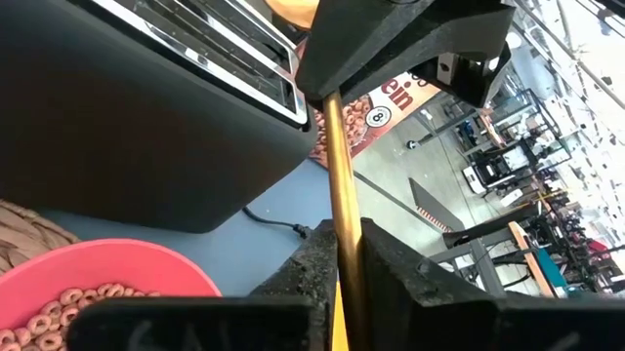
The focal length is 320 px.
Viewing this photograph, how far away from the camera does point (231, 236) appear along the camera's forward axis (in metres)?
0.359

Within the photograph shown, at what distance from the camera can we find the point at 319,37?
10.0 centimetres

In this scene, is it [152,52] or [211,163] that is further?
[211,163]

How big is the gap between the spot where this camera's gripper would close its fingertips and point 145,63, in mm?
129

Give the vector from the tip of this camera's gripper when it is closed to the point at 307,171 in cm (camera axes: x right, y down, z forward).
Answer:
(-2.3, -2.9, 42.0)

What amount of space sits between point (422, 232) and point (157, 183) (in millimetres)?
3005

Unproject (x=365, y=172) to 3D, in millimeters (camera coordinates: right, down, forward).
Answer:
(431, -45, 2667)

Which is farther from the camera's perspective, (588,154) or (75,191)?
(588,154)

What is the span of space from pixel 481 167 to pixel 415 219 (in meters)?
2.692

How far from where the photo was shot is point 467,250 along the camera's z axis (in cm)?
254.1

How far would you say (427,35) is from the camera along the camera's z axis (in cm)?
11.1

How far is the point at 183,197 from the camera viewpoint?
0.818ft

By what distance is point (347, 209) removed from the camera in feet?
0.303

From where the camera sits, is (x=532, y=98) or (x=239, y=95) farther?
(x=532, y=98)

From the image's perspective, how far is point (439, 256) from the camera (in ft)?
8.827

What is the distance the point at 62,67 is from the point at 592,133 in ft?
18.445

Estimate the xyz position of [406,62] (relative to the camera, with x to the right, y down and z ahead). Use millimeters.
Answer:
(34, -42, 116)

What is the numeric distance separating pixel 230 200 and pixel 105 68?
0.471 ft

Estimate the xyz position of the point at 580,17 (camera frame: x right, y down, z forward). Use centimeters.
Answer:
(347.3, -209.6, 409.7)

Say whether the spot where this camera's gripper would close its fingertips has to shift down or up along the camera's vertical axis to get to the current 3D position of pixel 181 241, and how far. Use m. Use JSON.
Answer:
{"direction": "down", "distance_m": 0.044}

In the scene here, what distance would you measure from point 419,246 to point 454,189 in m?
2.064

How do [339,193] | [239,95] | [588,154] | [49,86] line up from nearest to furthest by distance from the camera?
[339,193]
[49,86]
[239,95]
[588,154]

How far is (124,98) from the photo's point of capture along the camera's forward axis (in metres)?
0.163

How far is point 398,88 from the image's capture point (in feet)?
1.525

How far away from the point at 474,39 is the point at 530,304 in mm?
115

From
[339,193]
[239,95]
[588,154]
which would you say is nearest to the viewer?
[339,193]

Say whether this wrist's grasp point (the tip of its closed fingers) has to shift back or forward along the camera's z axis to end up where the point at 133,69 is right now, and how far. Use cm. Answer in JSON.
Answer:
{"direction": "forward", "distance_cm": 4.5}
